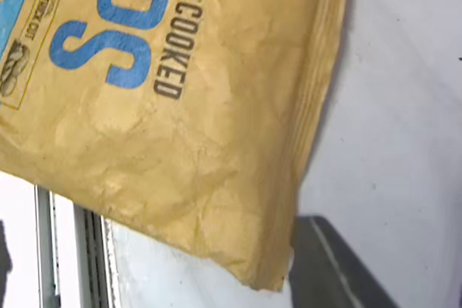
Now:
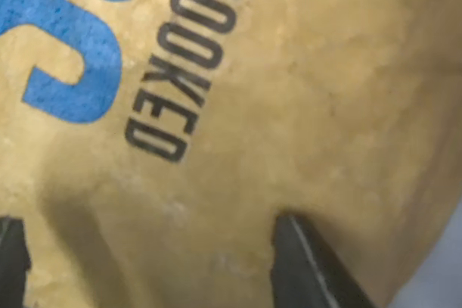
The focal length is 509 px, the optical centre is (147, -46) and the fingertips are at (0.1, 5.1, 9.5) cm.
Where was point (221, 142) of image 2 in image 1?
[197, 84]
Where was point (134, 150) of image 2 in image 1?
[158, 96]
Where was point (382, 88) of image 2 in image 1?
[263, 51]
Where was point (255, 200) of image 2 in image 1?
[215, 112]
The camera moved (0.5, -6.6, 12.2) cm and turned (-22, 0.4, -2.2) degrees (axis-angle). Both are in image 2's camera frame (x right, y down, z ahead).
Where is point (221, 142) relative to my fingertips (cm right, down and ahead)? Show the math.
In image 1: (197, 84)
Lens distortion: small
Without the rotation = (197, 84) rotated by (22, -0.4, 2.2) degrees = (191, -113)
Parallax in y = -113 - 142 = -255 px
Pixels from centre = -113 - (-46) = -67 px
Depth = (focal length * move down - pixels from centre * move ahead) / parallax = (509 * (-6.6) - (-67) * 12.2) / (-255) = (-3359.4 - (-817.4)) / (-255) = -2542 / (-255) = 10.0 cm
Right of the camera ≈ 1.5 cm
Down from the camera ≈ 3.4 cm
Offset = (right, down, depth) - fingertips = (1.5, 3.4, 10.0) - (0.1, 5.1, 9.5) = (1.4, -1.7, 0.5) cm
Between the fingers? maybe
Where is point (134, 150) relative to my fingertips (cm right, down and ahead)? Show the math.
In image 1: (158, 96)
Lens distortion: small
Without the rotation = (158, 96) rotated by (22, -0.4, 2.2) degrees = (153, -103)
Parallax in y = -103 - 150 = -253 px
Pixels from centre = -103 - (-46) = -57 px
Depth = (focal length * move down - pixels from centre * move ahead) / parallax = (509 * (-6.6) - (-57) * 12.2) / (-253) = (-3359.4 - (-695.4)) / (-253) = -2664 / (-253) = 10.5 cm
Right of the camera ≈ -0.3 cm
Down from the camera ≈ 3.8 cm
Offset = (right, down, depth) - fingertips = (-0.3, 3.8, 10.5) - (0.1, 5.1, 9.5) = (-0.4, -1.3, 1.0) cm
Between the fingers? maybe
